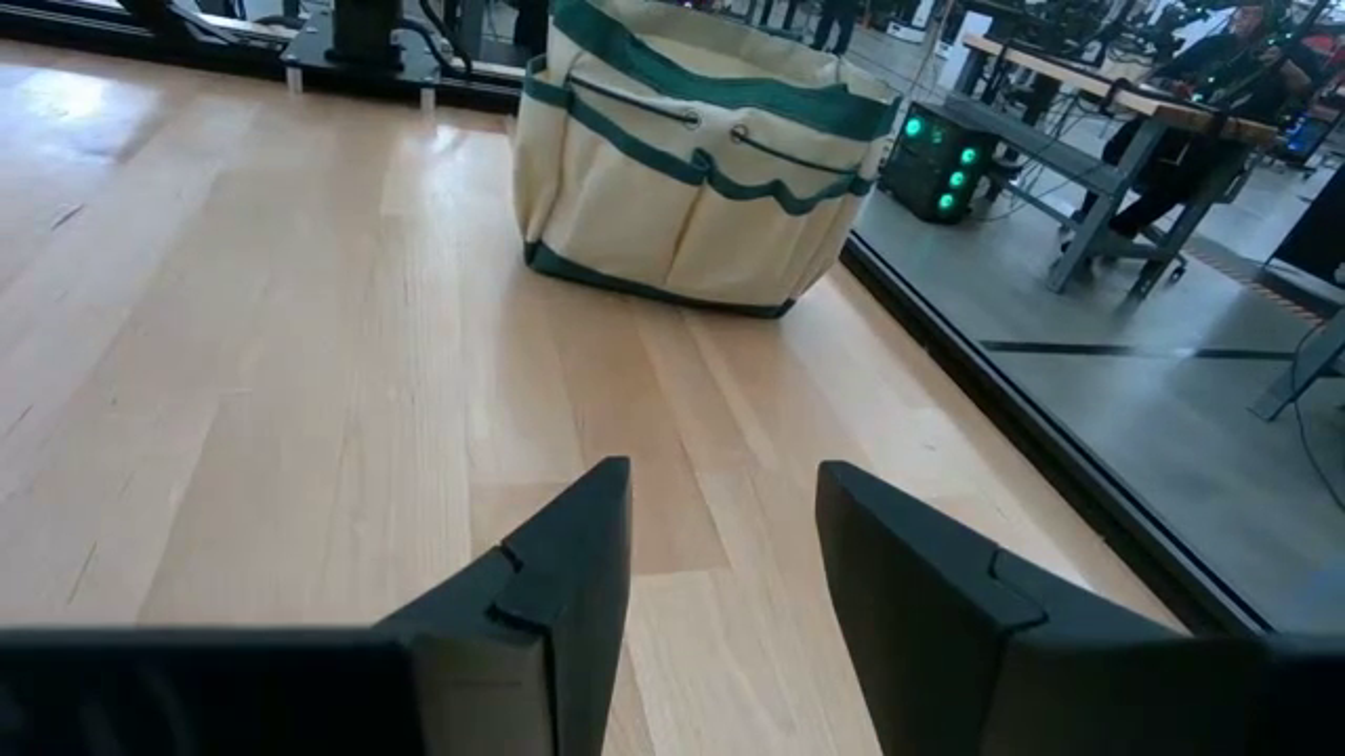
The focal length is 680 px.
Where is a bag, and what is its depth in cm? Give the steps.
Position in the image: (694, 156)
Edge pixels: (517, 117), (863, 199)
Apparent size = √((863 − 517)² + (199 − 117)²) = 356 px
Physical size ≈ 19.1 cm
Depth = focal length × physical size / apparent size = 680 × 19.1 / 356 = 36.5 cm
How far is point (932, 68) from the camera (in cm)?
353.3
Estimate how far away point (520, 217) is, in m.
0.398
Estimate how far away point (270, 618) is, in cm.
20.6
